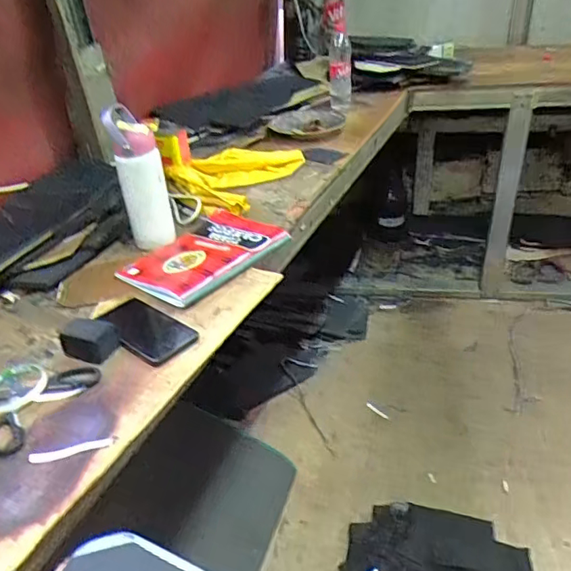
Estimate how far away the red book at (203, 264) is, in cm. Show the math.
Edge pixels: (115, 275), (290, 237)
Actual span ≈ 30.8 cm
Apparent span = √((290 − 115)² + (275 − 237)²) = 179 px
Focal length ≈ 540 px
Depth = focal length × actual span ÷ apparent span = 540 × 30.8 ÷ 179 = 92.9 cm
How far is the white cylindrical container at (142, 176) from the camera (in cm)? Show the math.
Edge pixels: (120, 103), (159, 247)
Actual span ≈ 26.1 cm
Apparent span = √((159 − 120)² + (247 − 103)²) = 149 px
Depth = focal length × actual span ÷ apparent span = 540 × 26.1 ÷ 149 = 94.6 cm
